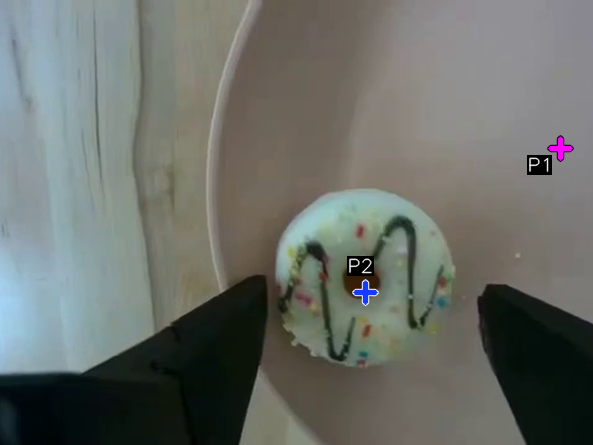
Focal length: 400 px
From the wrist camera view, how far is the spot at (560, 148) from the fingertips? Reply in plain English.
The spot at (560, 148) is 6.1cm away.
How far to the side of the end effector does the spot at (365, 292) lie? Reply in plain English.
Estimate: 0.4cm to the left.
